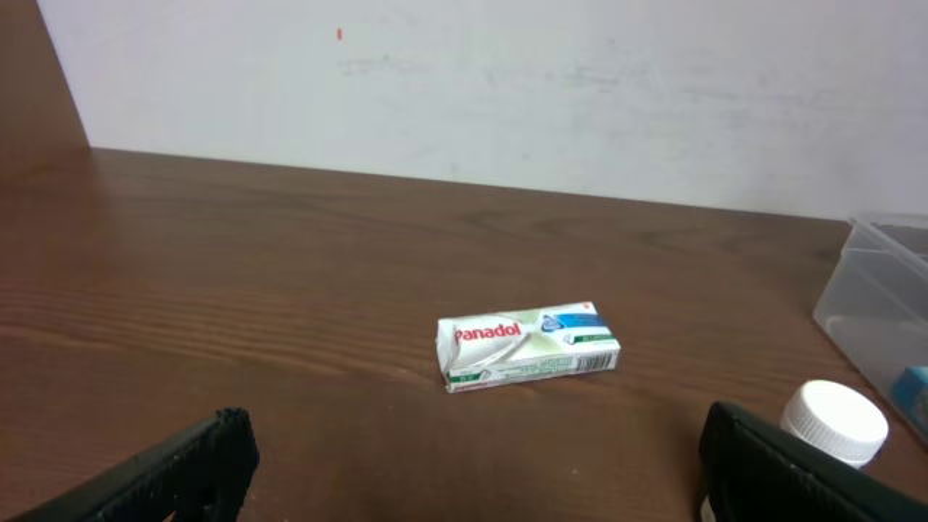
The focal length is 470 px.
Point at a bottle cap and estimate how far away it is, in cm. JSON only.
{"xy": [833, 418], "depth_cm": 17.5}
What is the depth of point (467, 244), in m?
0.48
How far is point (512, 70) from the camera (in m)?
0.53
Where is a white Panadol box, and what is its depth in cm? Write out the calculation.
Pixel: (508, 347)
Edge pixels: (437, 357), (611, 332)
Size in pixels = √((611 − 437)² + (357 − 332)²) = 176 px
Physical size ≈ 12.3 cm
Distance from the camera = focal length × physical size / size in pixels = 470 × 12.3 / 176 = 32.8 cm
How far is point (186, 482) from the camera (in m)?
0.07
